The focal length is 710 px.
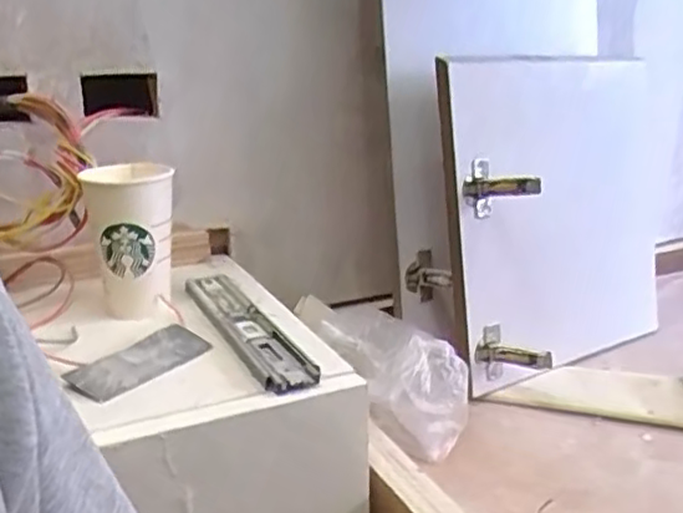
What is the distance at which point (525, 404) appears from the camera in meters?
0.77

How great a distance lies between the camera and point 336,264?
94.3 centimetres

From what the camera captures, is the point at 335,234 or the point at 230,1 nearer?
the point at 230,1

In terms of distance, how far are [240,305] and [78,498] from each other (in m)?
0.42

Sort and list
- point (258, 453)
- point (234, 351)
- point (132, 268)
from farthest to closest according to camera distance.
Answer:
point (132, 268) > point (234, 351) > point (258, 453)

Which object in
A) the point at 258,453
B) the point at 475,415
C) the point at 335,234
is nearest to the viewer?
the point at 258,453

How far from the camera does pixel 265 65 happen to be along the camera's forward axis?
801 mm

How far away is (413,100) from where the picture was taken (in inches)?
31.03

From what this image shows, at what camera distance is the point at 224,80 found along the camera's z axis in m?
0.79

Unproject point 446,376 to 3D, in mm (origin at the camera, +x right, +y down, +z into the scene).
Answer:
(100, 115, 676)

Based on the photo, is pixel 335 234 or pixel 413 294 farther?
pixel 335 234

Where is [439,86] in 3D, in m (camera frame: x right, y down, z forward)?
(0.098, -0.170, 0.709)

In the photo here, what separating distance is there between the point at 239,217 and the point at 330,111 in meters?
0.16

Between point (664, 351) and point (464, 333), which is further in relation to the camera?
point (664, 351)

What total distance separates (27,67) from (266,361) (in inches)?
16.11

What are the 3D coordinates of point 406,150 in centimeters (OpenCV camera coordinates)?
(7.8, -12.8, 85.5)

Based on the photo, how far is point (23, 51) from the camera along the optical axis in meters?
0.72

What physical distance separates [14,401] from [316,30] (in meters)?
0.64

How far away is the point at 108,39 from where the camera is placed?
2.461ft

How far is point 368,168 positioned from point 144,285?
327 millimetres

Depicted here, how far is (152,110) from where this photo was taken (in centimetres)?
78.8

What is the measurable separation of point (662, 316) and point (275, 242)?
0.58 metres

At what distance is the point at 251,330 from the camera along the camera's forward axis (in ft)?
2.05
